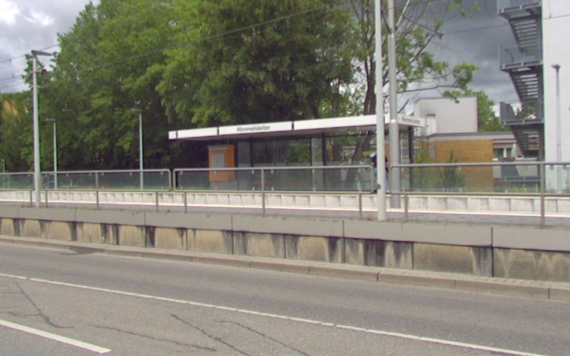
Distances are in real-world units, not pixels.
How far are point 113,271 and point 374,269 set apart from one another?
167 inches

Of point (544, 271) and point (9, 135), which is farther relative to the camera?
point (9, 135)

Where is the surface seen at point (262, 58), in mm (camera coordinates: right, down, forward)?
(-982, -5005, 27397)

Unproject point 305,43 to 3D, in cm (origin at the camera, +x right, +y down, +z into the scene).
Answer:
(87, -579, 2834)

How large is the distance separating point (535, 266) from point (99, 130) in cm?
3920

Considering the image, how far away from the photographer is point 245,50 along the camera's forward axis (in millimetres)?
26059

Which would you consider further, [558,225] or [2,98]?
[2,98]

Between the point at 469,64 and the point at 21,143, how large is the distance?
3638cm

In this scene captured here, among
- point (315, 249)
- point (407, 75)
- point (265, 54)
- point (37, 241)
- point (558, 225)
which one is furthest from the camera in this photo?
point (407, 75)

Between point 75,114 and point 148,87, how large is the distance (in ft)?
47.5

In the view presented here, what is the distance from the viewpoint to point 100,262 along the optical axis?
11634 millimetres

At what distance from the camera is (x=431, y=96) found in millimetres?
56468

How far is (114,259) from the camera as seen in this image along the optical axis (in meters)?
12.2

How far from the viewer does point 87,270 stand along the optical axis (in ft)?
35.4

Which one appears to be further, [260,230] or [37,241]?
[37,241]

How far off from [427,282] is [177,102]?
31.3 metres

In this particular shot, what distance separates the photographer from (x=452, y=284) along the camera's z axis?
30.5ft

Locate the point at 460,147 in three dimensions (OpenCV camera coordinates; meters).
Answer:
(13.38, -2.28, 50.65)

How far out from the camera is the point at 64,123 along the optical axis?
164ft

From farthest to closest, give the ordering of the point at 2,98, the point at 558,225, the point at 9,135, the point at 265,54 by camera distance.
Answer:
1. the point at 2,98
2. the point at 9,135
3. the point at 265,54
4. the point at 558,225

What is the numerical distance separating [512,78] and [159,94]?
21662mm

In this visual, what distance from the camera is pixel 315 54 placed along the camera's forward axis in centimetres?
2931

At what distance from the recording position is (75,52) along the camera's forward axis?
4702 centimetres
